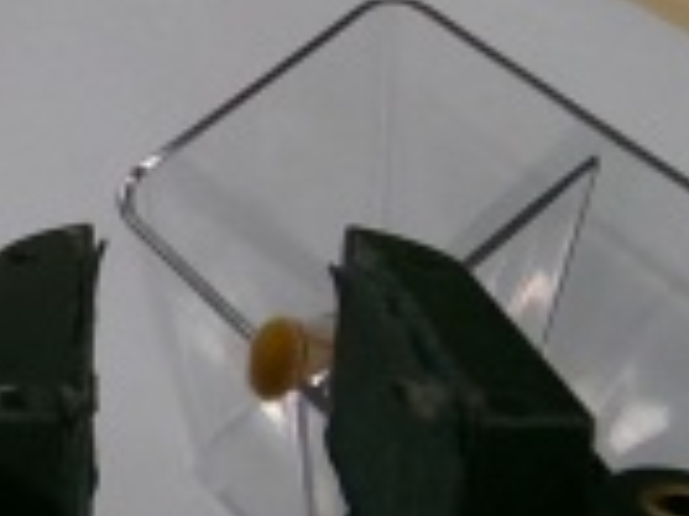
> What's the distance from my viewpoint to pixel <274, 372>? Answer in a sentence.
The estimated depth of pixel <274, 372> from the camera is 4.0in.
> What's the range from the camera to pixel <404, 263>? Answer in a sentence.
From the lens, pixel <404, 263> is about 3.9in away.
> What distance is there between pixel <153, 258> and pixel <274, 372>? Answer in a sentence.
As the crow flies, pixel <153, 258> to pixel <274, 372> is 2.8in.
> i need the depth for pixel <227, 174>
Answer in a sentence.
The range from the camera to pixel <227, 174> is 7.2in.
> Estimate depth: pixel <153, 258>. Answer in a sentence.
From the viewpoint of this photo, pixel <153, 258> is 6.6in away.
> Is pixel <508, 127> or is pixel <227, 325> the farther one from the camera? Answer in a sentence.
Ranking pixel <508, 127> and pixel <227, 325> by depth, the farther comes out as pixel <508, 127>.
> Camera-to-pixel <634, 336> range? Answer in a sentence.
Along the camera's viewing axis, pixel <634, 336> is 7.8in out.
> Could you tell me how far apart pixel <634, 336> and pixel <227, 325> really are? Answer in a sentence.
Measured in 3D, the distance from pixel <634, 336> to pixel <227, 325> is 2.9in.
